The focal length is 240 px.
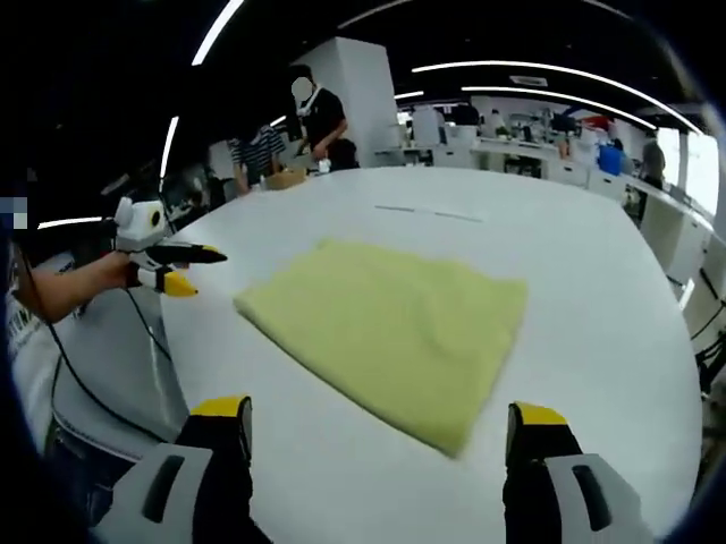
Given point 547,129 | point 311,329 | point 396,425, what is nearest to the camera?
point 396,425

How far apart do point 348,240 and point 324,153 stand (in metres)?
1.33

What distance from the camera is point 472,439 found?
145 millimetres

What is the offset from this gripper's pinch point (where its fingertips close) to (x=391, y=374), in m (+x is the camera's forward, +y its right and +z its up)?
(0.080, 0.004, -0.021)

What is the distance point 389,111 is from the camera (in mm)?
2686

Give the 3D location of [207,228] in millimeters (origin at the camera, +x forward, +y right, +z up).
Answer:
(950, -828, 306)

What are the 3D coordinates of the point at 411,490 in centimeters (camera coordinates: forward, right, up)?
(12.4, 2.5, -14.0)

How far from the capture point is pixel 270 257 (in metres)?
0.46

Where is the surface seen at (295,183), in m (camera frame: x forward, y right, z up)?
(1.261, -0.465, 0.630)

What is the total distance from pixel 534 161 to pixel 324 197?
13.963 feet

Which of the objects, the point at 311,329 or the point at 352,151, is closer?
the point at 311,329

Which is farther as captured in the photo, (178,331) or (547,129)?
(547,129)

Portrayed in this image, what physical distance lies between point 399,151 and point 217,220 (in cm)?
247.1

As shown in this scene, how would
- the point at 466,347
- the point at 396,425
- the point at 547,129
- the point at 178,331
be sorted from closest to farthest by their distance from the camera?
the point at 396,425
the point at 466,347
the point at 178,331
the point at 547,129

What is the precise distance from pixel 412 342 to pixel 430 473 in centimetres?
12.7

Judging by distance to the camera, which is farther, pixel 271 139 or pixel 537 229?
pixel 271 139

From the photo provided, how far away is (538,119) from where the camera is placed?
325.6 cm

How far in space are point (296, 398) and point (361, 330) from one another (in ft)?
0.33

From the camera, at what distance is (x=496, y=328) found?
218 mm

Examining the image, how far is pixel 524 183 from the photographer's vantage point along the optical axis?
0.69 m

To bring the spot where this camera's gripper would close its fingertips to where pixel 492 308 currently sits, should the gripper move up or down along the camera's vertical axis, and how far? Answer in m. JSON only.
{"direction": "up", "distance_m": 0.035}

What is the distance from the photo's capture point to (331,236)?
0.49 meters

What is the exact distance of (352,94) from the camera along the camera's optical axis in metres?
2.22

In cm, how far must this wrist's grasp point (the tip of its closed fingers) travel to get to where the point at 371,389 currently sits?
7.9

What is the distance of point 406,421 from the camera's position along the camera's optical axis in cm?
17.0

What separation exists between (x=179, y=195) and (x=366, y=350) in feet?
17.48

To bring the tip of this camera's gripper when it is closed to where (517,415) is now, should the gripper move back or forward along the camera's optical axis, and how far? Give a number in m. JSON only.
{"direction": "back", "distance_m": 0.047}
